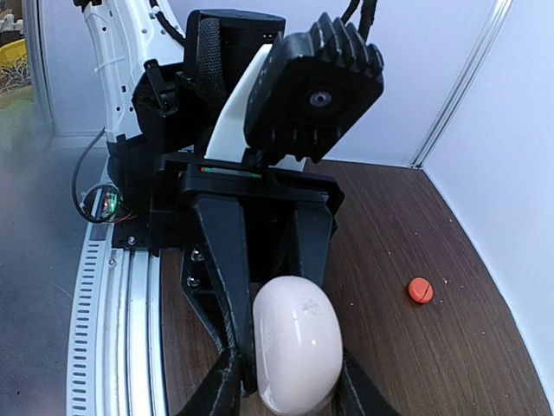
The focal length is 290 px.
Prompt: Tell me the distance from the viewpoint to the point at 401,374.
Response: 36.9 centimetres.

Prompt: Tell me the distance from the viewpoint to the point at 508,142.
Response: 55.2 centimetres.

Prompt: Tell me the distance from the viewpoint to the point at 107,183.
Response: 47.9 centimetres.

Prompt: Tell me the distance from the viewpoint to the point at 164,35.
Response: 22.1 centimetres.

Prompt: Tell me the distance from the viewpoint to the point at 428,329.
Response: 43.5 centimetres.

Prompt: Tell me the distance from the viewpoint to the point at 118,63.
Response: 29.2 centimetres.

